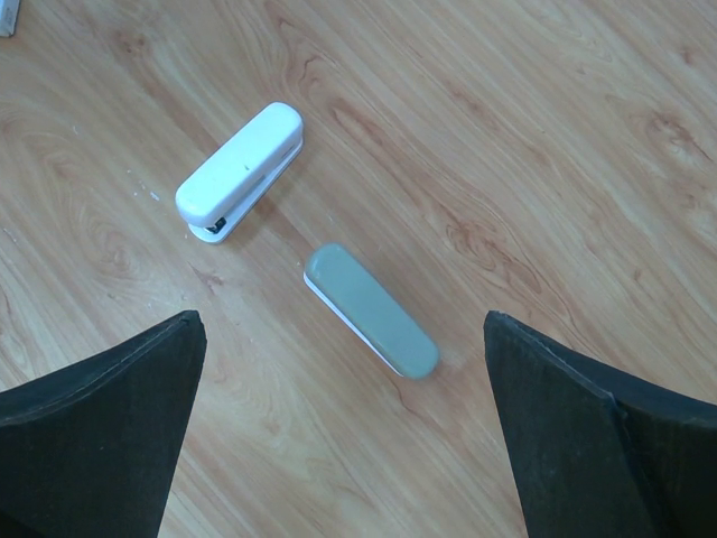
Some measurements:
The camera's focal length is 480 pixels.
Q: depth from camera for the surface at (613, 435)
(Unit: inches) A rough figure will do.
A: 3 in
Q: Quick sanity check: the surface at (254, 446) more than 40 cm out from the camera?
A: no
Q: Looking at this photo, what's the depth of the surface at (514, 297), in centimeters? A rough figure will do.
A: 35 cm
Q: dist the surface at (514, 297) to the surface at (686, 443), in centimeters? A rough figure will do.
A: 30 cm
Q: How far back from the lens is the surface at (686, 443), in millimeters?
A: 62 mm
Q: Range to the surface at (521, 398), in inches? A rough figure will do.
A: 5 in
